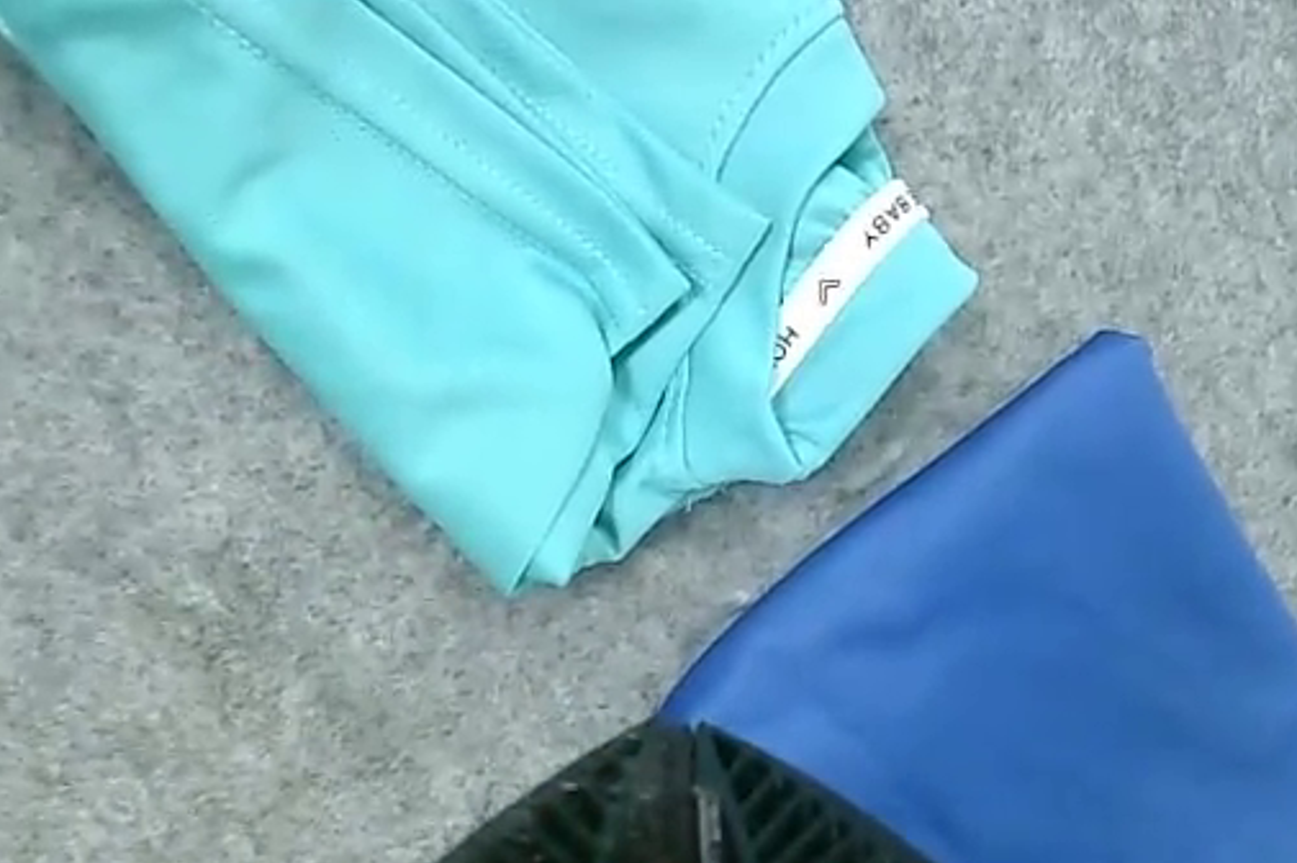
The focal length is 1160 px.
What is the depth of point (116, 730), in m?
0.237
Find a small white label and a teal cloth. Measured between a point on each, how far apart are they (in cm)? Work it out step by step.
Small white label: pixel (889, 214), depth ~ 22.5 cm
Teal cloth: pixel (517, 227), depth ~ 22.0 cm
Gap across the image ~ 7.1 cm
Depth gap = 22.5 - 22.0 = 0.5 cm
Straight-line distance = sqrt(gap across the image**2 + depth gap**2) = sqrt(7.1**2 + 0.5**2) = 7.1 cm
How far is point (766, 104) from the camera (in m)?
0.219
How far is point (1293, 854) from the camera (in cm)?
31.2
